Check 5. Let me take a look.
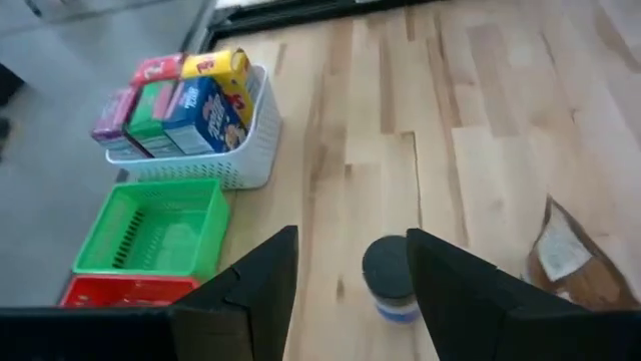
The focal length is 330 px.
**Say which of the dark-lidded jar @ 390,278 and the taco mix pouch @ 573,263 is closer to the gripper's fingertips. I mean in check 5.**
The dark-lidded jar.

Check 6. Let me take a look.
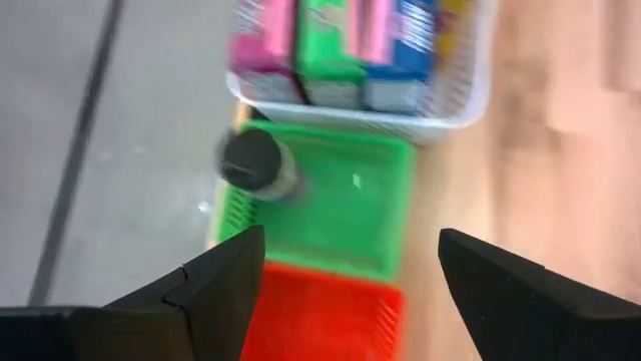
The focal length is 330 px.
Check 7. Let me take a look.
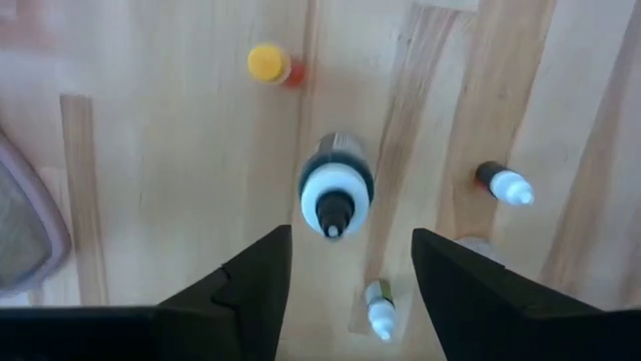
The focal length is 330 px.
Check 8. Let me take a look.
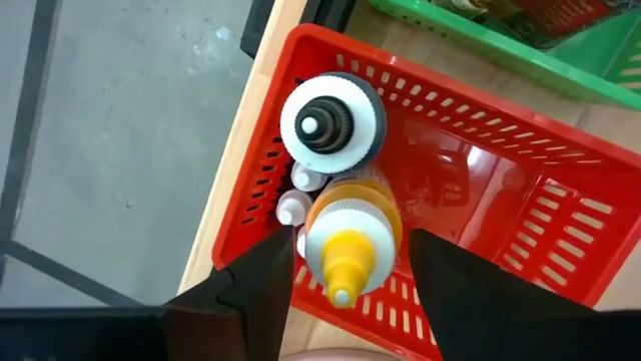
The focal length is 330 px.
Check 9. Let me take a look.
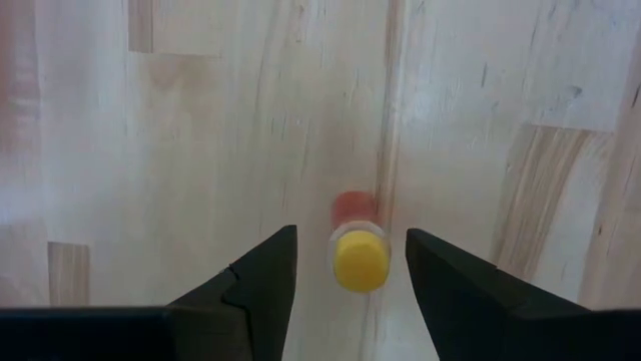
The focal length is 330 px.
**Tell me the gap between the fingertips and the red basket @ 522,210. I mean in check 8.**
120 mm.

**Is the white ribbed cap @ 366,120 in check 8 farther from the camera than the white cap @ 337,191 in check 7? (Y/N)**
N.

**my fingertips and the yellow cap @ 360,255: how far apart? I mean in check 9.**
20 mm.

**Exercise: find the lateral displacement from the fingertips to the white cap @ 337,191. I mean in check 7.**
5 mm left.

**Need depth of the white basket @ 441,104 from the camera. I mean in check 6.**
280 mm.

